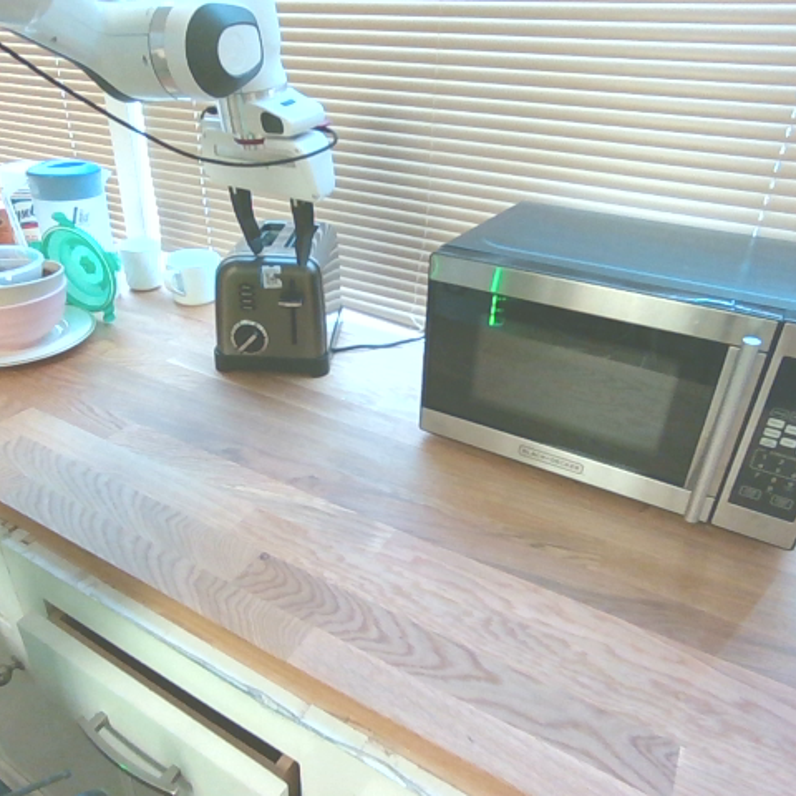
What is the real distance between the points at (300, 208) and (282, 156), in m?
0.064
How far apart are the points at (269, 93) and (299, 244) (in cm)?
18.3
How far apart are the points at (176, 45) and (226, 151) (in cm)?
20.6
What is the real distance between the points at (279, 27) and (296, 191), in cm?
17.3
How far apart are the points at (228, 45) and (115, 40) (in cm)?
11.8
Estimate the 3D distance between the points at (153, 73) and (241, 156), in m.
0.171
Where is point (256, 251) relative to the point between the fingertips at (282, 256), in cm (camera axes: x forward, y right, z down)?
1.3, -3.8, -1.0
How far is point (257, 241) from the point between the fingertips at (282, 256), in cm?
4.3
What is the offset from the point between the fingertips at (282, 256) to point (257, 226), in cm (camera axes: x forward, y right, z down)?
0.0, -3.4, -4.1
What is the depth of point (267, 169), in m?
0.801
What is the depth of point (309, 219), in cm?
83.0
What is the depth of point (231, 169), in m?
0.841
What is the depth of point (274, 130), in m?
0.739
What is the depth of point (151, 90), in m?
0.683
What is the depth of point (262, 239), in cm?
91.2
